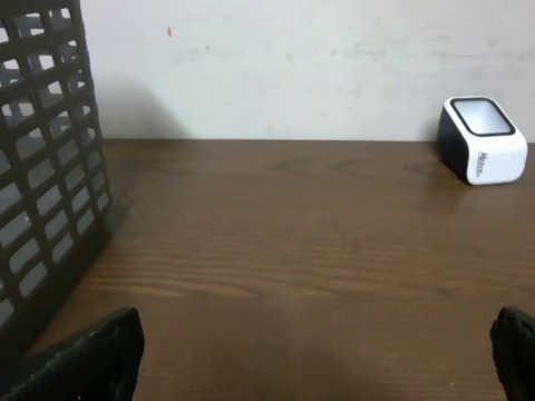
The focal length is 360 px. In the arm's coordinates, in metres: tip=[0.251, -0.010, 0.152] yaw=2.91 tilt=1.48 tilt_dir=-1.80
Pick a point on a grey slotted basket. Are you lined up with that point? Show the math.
Grey slotted basket: pixel (33, 194)
Where the gripper would land, going straight down: below the picture
Gap right in the picture ≈ -0.199 m
Gap up in the picture ≈ 0.155 m
Picture right, in the arm's axes = (cos(yaw), sin(yaw)) = (cos(2.91), sin(2.91)) = (-0.973, 0.230)
Picture up, in the arm's axes = (-sin(yaw), cos(yaw)) = (-0.230, -0.973)
Move = gap right * picture right + gap up * picture up = -0.199 * (-0.973, 0.230) + 0.155 * (-0.230, -0.973) = (0.158, -0.197) m
New position = tip + move = (0.251, -0.010) + (0.158, -0.197) = (0.409, -0.207) m
Length of the move = sqrt(0.158^2 + (-0.197)^2) = 0.253 m
Lined up (within 0.02 m)? 0.253 >= 0.02, so no
